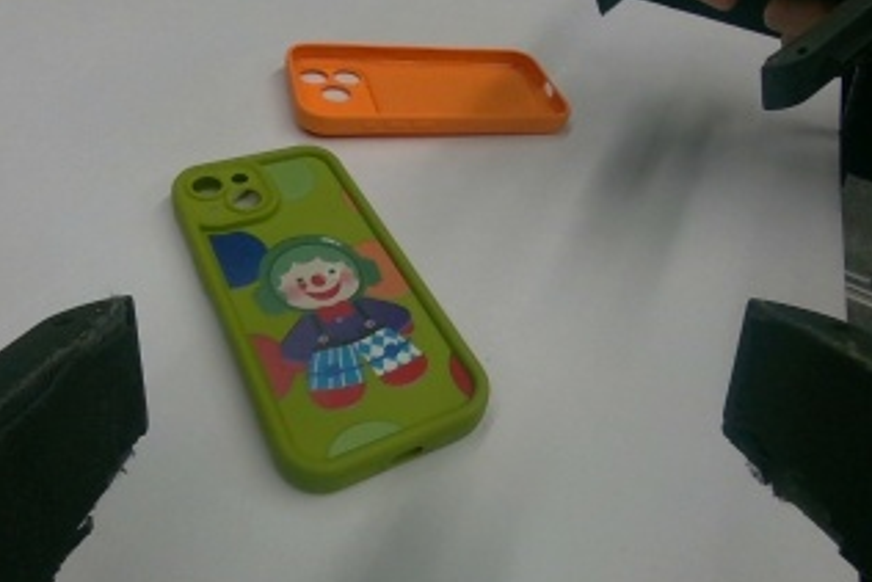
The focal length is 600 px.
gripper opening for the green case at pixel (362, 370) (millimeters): 74
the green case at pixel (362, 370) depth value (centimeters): 20.1
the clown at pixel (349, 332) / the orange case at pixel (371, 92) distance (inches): 6.9
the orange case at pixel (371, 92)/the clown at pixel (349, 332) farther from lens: orange case
